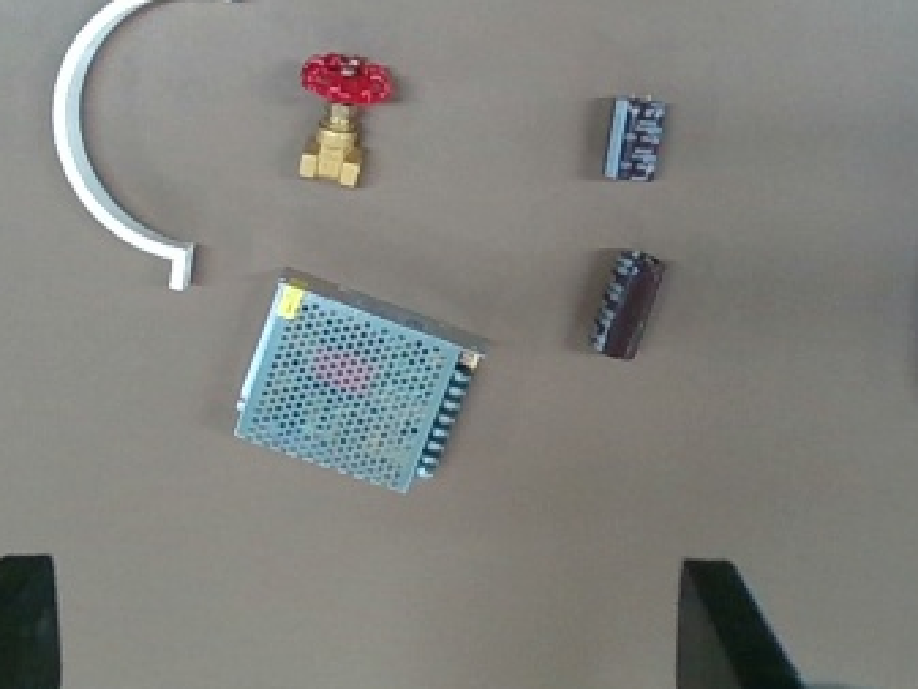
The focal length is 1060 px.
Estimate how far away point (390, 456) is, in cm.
64.2
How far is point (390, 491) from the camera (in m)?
0.677
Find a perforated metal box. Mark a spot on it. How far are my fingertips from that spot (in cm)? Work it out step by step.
Where the fingertips would meet: pixel (367, 617), depth ~ 16.4 cm
Perforated metal box: pixel (355, 385), depth ~ 63.0 cm
Ahead = object depth - fingertip depth = 63.0 - 16.4 = 46.6 cm
Right of the fingertips ~ -3.6 cm
Down from the fingertips ~ 3.7 cm
Total distance = sqrt(ahead**2 + right**2 + down**2) = sqrt(46.6**2 + (-3.6)**2 + 3.7**2) = 46.9 cm
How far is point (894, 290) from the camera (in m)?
0.652
